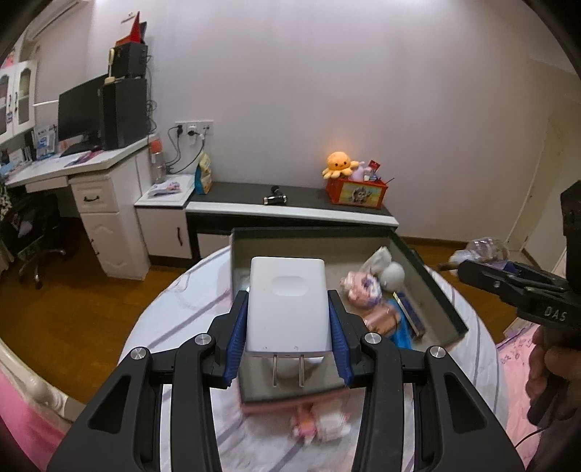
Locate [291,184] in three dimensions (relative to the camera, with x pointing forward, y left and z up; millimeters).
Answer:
(1404, -42, 343)

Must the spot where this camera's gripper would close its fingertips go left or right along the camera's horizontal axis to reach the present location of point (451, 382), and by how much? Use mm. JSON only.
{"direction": "right", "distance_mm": 55}

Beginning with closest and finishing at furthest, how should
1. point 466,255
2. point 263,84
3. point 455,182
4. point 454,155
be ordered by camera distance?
point 466,255 → point 263,84 → point 454,155 → point 455,182

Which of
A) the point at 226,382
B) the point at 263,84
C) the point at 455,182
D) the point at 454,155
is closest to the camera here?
the point at 226,382

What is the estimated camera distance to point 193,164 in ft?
4.104

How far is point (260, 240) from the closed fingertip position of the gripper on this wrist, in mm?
206

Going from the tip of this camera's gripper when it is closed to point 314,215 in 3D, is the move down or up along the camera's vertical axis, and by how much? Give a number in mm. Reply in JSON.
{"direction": "up", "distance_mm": 150}

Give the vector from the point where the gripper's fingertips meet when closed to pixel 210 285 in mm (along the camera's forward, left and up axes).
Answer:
(169, 105, -31)

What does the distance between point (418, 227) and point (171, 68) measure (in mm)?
2152

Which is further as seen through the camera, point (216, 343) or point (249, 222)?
point (249, 222)

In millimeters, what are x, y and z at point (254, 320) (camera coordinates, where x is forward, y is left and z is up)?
(92, 14, -35)

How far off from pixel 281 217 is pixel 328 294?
1.015m

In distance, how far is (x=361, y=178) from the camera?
1.209 metres

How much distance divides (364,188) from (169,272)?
1258mm

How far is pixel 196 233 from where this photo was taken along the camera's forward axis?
3.767ft

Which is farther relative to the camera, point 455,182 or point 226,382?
point 455,182

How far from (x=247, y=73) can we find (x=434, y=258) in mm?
1975

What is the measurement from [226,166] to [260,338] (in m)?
1.353

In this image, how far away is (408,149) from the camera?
4.217 feet

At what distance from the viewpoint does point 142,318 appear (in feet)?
0.769

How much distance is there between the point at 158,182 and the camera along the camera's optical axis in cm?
115.2

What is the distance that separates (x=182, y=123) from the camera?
1104 millimetres

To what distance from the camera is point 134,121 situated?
882mm

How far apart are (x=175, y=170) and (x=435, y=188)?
6.246 ft

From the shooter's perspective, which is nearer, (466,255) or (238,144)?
(466,255)

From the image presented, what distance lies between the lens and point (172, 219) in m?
1.053

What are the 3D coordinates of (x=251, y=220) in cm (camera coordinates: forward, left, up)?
(111.3, 16.9, 9.3)
